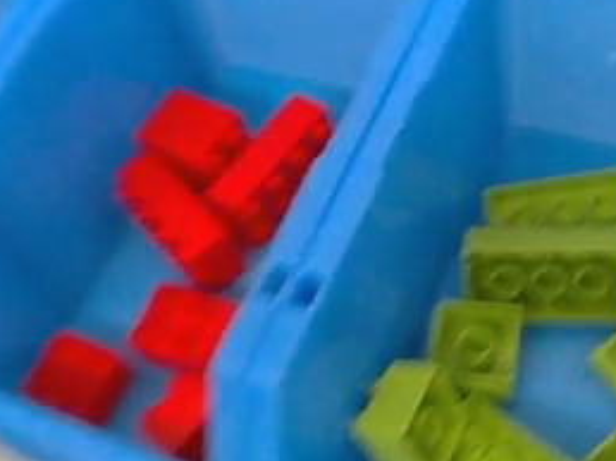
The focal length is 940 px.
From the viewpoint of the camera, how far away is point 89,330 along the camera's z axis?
16.43 inches

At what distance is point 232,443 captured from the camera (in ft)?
0.916

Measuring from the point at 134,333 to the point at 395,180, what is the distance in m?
0.143

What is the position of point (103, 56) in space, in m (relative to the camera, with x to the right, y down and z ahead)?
(-0.086, -0.072, 0.403)

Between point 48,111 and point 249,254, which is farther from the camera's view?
point 249,254

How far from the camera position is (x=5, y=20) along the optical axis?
37.3 centimetres

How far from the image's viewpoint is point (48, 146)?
38.5 cm

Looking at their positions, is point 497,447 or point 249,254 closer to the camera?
point 497,447

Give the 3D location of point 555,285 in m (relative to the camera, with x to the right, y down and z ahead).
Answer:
(0.095, 0.021, 0.358)

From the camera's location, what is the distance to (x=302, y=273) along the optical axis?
0.280 m

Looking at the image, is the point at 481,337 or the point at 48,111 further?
the point at 48,111

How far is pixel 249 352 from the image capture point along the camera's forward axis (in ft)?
0.886

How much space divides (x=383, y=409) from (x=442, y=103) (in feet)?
0.356

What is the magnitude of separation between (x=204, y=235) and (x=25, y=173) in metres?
0.075

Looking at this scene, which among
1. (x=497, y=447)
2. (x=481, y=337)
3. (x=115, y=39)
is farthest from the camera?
(x=115, y=39)

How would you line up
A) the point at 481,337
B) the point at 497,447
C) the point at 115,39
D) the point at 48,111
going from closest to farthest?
the point at 497,447 → the point at 481,337 → the point at 48,111 → the point at 115,39

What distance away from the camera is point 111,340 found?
41.2 centimetres

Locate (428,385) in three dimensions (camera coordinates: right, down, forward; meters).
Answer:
(0.042, 0.054, 0.319)

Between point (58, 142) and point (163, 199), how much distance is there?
0.049 metres

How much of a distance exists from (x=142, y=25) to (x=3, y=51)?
0.076 metres

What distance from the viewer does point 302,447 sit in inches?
11.33

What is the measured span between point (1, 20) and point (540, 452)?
0.260 m

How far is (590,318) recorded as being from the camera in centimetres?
35.5
